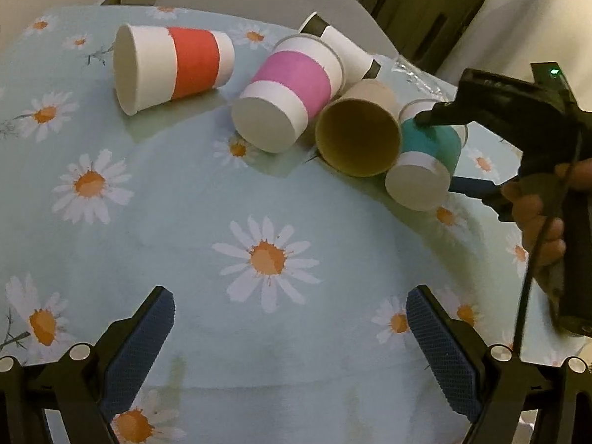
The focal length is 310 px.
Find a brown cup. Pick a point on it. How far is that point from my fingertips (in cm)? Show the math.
Where the fingertips would meet: at (292, 286), depth ≈ 13.1 cm
Brown cup: at (360, 135), depth ≈ 25.3 cm
Ahead = object depth - fingertip depth = 25.3 - 13.1 = 12.2 cm
Right of the fingertips ≈ 5.8 cm
Down from the fingertips ≈ -9.5 cm
Straight-line distance = √(ahead² + right² + down²) = √(12.2² + 5.8² + (-9.5)²) = 16.5 cm
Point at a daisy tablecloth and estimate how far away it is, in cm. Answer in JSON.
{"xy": [192, 222], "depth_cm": 19.0}
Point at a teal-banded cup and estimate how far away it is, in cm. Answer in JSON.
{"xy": [427, 157], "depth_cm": 22.4}
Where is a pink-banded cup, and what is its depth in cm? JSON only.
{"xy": [289, 93], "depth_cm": 20.6}
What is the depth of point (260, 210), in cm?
21.2
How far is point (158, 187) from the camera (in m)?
0.195
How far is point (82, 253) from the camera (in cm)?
15.3
